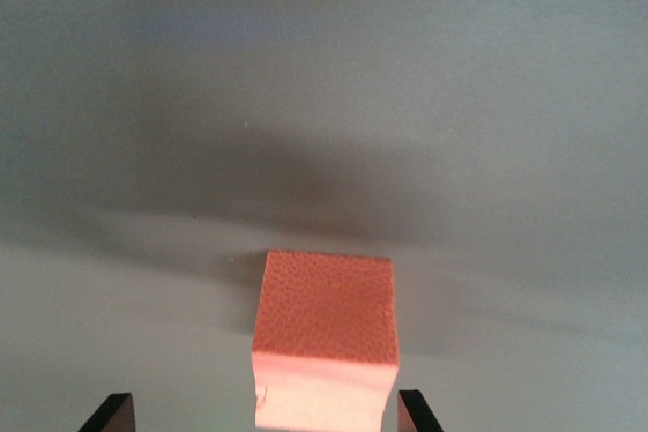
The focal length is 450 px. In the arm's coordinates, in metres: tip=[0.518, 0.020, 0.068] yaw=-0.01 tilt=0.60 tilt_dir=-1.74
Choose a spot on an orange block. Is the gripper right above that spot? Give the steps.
Orange block: pixel (327, 340)
Going straight down, the gripper lands at: (272, 361)
Gap right in the picture ~ 0.021 m
Gap up in the picture ~ 0.004 m
Picture right, in the arm's axes = (cos(yaw), sin(yaw)) = (cos(-0.01), sin(-0.01)) = (1.000, -0.010)
Picture up, in the arm's axes = (-sin(yaw), cos(yaw)) = (0.010, 1.000)
Move = gap right * picture right + gap up * picture up = 0.021 * (1.000, -0.010) + 0.004 * (0.010, 1.000) = (0.021, 0.004) m
New position = tip + move = (0.518, 0.020) + (0.021, 0.004) = (0.539, 0.024) m
Distance to move = sqrt(0.021**2 + 0.004**2) = 0.021 m
Lined up (within 0.02 m)? 0.021 >= 0.02, so no
